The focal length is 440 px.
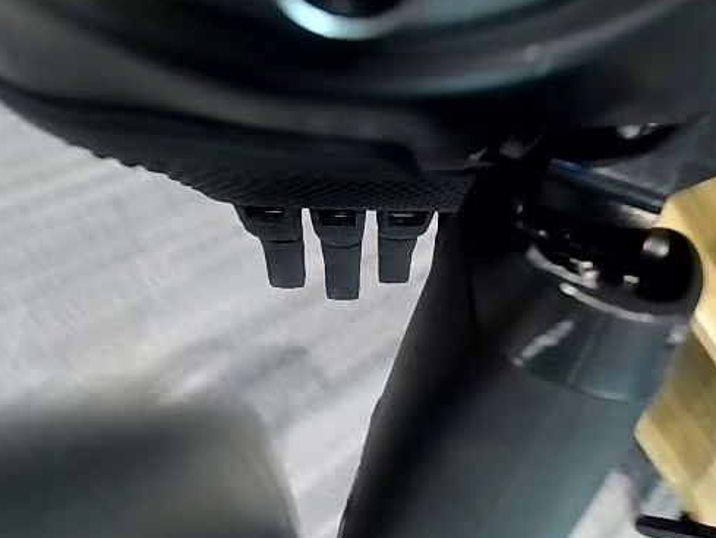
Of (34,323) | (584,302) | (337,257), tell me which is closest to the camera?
(584,302)

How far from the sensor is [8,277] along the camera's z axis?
0.52 m

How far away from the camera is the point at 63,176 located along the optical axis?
0.56 m

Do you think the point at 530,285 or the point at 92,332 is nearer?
the point at 530,285

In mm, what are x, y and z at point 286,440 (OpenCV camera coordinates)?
(-87, 210, 541)

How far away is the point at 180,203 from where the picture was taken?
1.911 feet

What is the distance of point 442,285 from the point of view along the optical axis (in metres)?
0.06

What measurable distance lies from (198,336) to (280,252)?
0.43 meters

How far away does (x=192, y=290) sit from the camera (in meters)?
0.56

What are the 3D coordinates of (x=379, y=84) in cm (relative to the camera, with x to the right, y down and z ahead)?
(0.3, -2.1, 5.2)

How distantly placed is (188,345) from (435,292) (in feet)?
1.75

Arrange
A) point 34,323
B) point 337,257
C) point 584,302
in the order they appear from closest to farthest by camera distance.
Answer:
point 584,302
point 337,257
point 34,323

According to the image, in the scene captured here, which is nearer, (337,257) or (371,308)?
(337,257)

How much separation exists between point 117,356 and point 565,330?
56.7 centimetres

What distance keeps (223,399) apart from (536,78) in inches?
21.59

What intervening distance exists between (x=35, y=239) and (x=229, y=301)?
21.8 centimetres

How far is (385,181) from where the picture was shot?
2.92 inches

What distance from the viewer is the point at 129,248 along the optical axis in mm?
555

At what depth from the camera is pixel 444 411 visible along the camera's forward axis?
0.06 m

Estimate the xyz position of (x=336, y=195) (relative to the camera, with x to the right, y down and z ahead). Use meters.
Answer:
(-0.004, -0.013, 0.083)

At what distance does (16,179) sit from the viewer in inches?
21.46

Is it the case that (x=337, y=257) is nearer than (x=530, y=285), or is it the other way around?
(x=530, y=285)

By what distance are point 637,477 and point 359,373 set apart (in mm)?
508
